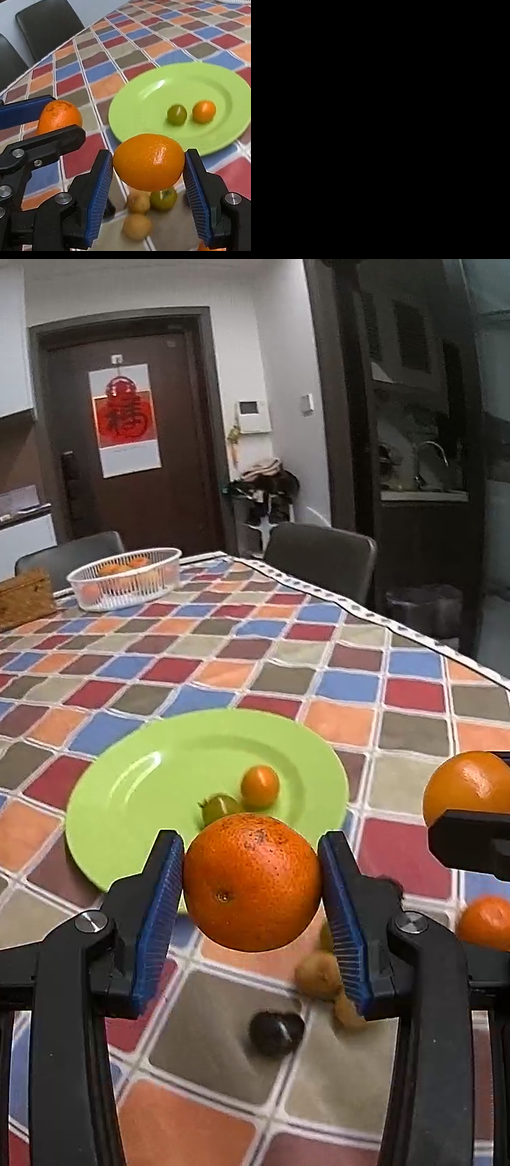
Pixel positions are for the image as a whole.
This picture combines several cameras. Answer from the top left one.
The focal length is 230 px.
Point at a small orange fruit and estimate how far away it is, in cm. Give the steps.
Location: (204, 111)
Edges: (204, 100), (204, 123)
Span in the image = 123 - 100 = 23 px
Actual span ≈ 3.2 cm
Distance from the camera = focal length · actual span / span in the image = 230 · 3.2 / 23 = 32.0 cm
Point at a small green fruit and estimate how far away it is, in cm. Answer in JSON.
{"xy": [177, 114], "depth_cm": 31.0}
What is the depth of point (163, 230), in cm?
20.2
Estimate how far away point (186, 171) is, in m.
0.108
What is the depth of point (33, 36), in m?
1.053
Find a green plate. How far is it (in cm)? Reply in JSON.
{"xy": [144, 104], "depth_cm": 36.9}
